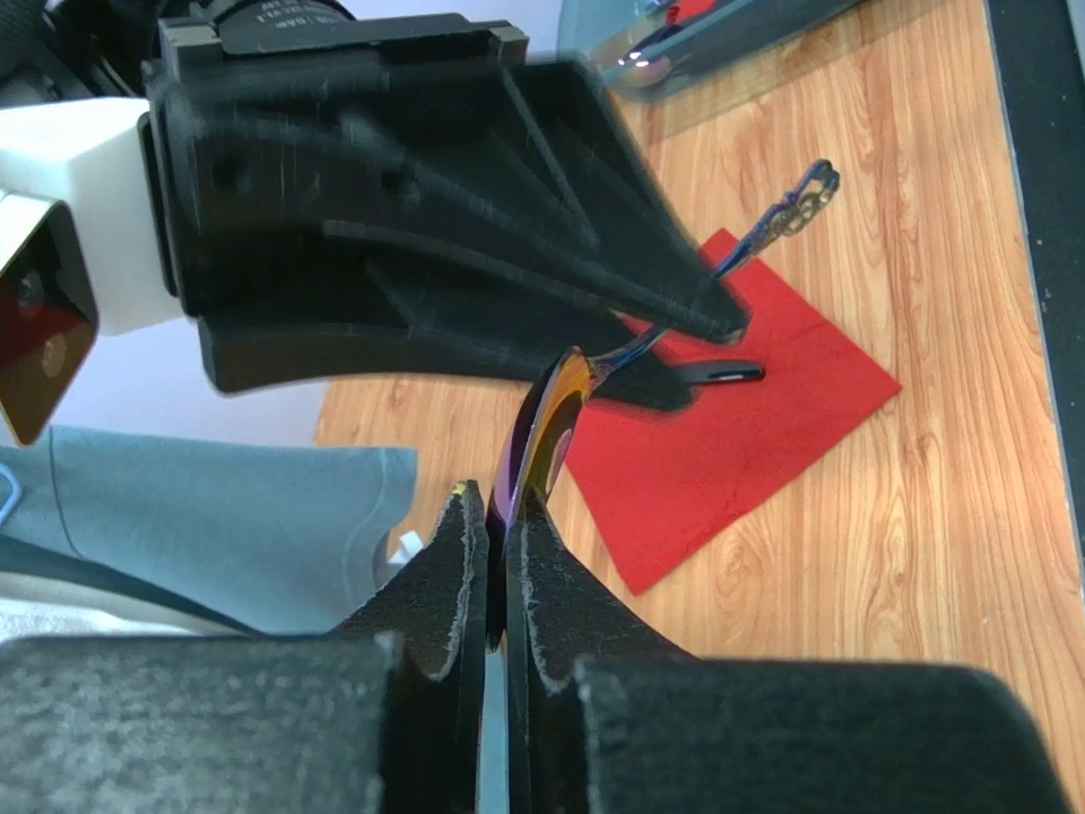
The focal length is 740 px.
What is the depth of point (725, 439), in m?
0.471
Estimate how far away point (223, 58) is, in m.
0.142
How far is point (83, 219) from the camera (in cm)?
15.2
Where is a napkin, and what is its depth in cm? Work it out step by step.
Pixel: (773, 424)
Edges: (594, 519), (830, 321)
Size in the image = sqrt((830 - 594)**2 + (519 - 321)**2) = 308 px
True size ~ 20.0 cm
Depth = focal length * true size / size in the image = 740 * 20.0 / 308 = 48.1 cm
